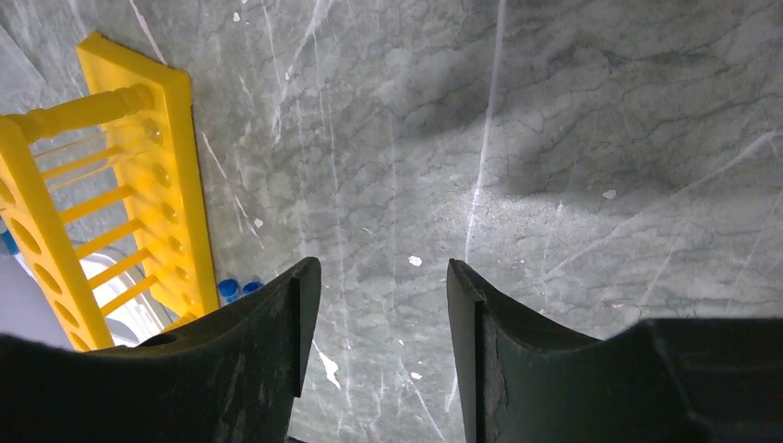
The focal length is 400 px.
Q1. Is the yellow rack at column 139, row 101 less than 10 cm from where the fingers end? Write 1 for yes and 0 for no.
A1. 0

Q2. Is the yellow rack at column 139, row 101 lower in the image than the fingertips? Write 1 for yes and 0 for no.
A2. 0

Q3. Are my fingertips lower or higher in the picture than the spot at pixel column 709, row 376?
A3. higher

